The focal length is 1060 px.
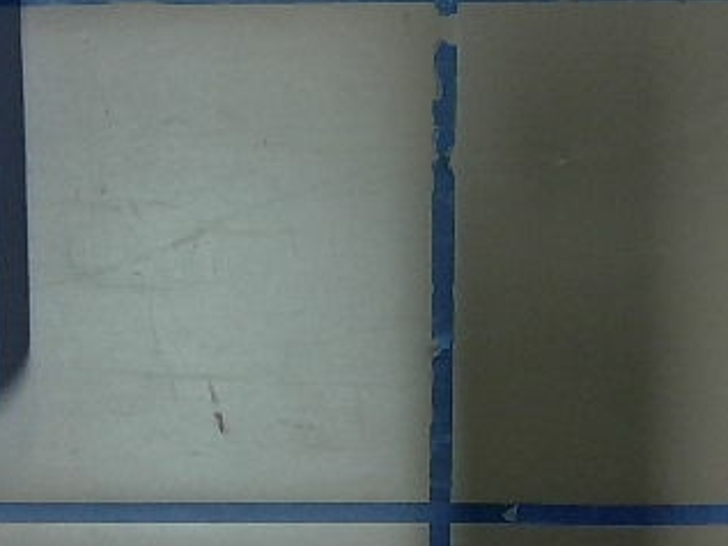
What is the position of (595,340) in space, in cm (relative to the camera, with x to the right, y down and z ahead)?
(10.4, 3.0, 48.1)

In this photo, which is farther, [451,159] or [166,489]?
[166,489]

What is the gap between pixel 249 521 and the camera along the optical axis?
50.3 cm

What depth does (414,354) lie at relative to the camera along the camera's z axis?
48.4cm

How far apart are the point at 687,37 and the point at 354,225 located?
0.538 feet

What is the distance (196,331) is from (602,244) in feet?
0.610

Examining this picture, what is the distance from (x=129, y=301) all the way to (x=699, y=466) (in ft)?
0.889

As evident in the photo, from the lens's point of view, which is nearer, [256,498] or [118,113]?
[118,113]

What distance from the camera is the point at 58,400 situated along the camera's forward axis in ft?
1.610

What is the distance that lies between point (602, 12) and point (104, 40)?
213mm

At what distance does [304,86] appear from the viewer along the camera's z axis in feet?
1.504

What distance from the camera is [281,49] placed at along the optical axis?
17.91 inches

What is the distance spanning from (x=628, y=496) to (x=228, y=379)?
0.192 metres

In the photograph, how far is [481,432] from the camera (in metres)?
0.491

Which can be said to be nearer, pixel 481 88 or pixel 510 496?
pixel 481 88

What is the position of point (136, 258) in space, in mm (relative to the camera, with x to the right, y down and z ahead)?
(-102, -7, 476)

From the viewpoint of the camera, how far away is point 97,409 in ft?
1.612

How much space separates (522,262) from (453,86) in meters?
0.084

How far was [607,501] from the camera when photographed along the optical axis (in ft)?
1.631

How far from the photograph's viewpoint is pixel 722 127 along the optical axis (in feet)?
1.507

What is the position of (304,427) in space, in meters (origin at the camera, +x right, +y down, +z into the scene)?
(-0.027, 0.071, 0.492)
